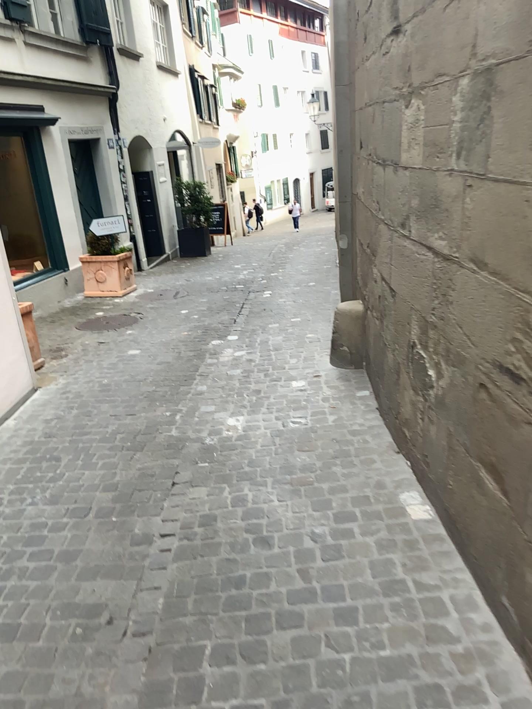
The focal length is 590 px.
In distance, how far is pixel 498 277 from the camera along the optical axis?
68.6 inches

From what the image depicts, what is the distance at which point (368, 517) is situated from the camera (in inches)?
98.7

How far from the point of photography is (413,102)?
8.10ft

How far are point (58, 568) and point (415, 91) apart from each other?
2.44 meters

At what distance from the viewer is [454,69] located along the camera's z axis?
77.6 inches

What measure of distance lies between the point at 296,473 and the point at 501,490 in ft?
4.22

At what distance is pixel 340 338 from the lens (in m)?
4.44

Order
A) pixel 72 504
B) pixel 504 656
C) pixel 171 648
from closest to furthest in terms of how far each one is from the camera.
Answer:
pixel 504 656, pixel 171 648, pixel 72 504

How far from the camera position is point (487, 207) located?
178cm

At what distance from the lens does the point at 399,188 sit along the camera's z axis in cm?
278

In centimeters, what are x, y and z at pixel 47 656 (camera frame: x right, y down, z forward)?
(-72, 103, 196)

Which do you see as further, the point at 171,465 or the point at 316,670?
the point at 171,465

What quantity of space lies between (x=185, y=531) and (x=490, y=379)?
146 centimetres

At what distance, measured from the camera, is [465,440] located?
2.05 meters

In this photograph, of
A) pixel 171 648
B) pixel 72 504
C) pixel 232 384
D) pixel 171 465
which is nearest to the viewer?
pixel 171 648

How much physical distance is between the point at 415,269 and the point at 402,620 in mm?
1413

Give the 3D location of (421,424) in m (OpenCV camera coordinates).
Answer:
(0.70, 0.34, 2.64)

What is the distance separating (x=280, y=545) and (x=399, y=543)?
48 cm

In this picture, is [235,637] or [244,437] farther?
[244,437]

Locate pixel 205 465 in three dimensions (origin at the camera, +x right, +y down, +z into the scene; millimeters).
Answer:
(-317, 630, 3131)

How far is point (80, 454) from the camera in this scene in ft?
10.9

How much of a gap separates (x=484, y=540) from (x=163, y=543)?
131cm

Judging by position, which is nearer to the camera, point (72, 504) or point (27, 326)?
point (72, 504)
